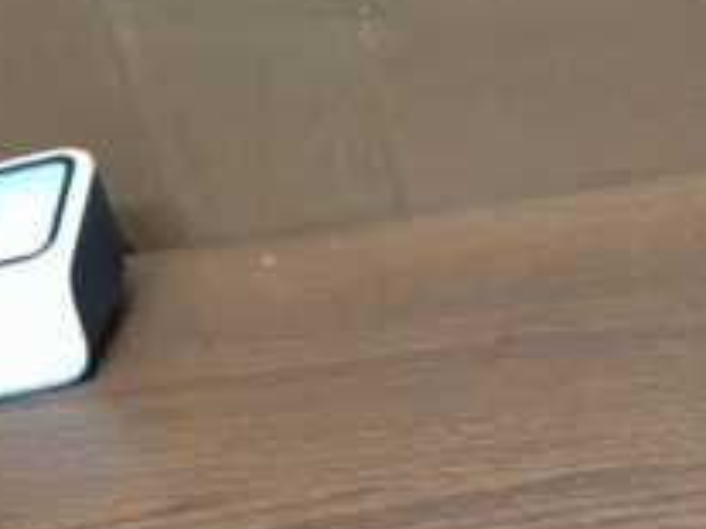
For the surface at (284, 233) versus the surface at (482, 435), closer to the camera is the surface at (482, 435).
For the surface at (1, 145) versus the surface at (509, 32), closer to the camera is the surface at (509, 32).
The surface at (472, 281) has a depth from the camera of 56.2 cm.
A string stretched from the surface at (1, 145) to the surface at (472, 281) would measure 33.6 cm.
From the lens, the surface at (83, 469) is about 49.9 cm away.
